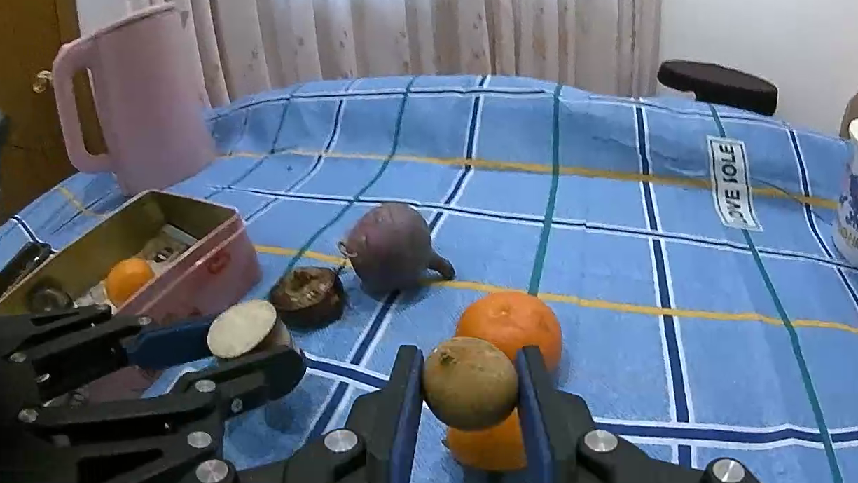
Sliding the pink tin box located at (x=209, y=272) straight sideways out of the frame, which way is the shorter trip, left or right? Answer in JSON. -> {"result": "left"}
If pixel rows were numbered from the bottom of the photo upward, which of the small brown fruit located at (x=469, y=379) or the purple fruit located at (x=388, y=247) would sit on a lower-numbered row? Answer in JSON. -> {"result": "the small brown fruit"}
